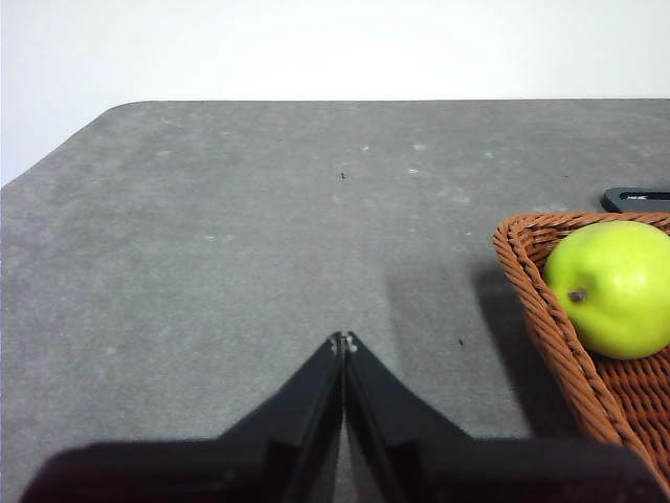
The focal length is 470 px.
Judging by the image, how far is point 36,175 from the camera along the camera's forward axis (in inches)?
19.69

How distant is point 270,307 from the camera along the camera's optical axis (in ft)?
1.06

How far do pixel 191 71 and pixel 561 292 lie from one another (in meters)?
0.63

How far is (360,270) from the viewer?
36.1 centimetres

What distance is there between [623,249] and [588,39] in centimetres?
59.9

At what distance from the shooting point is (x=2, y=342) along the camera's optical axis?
297 millimetres

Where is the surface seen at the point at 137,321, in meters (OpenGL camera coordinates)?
(-0.135, -0.045, -0.313)

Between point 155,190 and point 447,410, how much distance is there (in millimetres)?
356

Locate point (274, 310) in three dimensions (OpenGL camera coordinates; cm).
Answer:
(-4.6, -4.0, -32.2)

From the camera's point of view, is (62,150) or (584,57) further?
(584,57)

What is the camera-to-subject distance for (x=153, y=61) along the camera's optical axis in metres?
0.68

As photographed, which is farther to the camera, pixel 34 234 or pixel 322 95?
pixel 322 95

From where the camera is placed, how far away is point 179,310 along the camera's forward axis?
0.32 meters

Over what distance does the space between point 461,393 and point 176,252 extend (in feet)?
0.80

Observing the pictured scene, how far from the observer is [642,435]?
8.97 inches

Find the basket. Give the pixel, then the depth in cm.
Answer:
[544, 314], 22.1 cm

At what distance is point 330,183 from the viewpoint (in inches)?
19.22

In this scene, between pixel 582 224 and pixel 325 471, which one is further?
pixel 582 224
